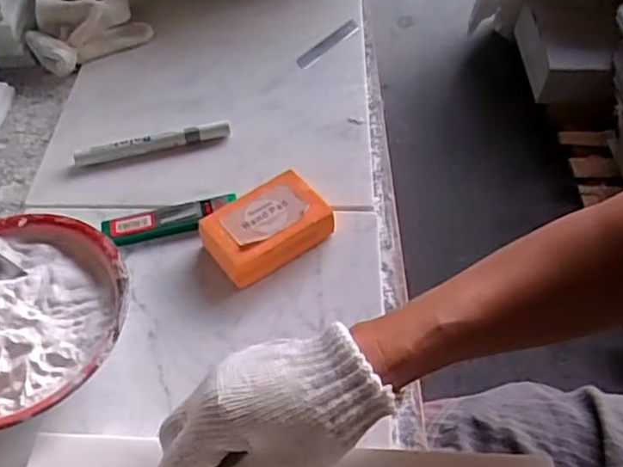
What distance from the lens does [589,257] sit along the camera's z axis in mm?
366

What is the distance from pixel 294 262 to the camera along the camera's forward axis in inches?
19.68

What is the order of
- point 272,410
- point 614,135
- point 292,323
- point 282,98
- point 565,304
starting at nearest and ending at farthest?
point 272,410 < point 565,304 < point 292,323 < point 282,98 < point 614,135

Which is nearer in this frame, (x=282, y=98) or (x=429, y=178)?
(x=282, y=98)

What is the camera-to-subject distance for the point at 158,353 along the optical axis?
1.475 ft

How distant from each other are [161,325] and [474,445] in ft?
0.845

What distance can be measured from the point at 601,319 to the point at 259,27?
46.9cm

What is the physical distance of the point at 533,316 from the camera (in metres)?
0.363

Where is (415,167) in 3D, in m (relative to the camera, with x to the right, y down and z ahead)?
(0.259, -0.168, 1.620)

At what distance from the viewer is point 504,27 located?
5.675ft

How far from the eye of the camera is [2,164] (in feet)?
1.927

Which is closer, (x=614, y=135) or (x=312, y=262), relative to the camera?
(x=312, y=262)

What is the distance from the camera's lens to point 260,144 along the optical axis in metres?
0.582

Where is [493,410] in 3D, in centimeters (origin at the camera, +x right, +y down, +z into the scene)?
(14.7, 14.4, 52.9)

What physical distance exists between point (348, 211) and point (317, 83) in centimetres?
16.8

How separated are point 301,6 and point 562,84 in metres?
1.031

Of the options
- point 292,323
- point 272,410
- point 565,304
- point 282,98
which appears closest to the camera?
point 272,410

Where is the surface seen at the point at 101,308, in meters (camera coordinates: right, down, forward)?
(-0.147, 0.052, 0.433)

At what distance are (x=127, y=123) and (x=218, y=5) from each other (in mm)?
211

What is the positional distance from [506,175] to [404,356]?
1.374 m

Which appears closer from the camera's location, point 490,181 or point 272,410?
point 272,410

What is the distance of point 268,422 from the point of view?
1.028ft

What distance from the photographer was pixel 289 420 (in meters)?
0.313
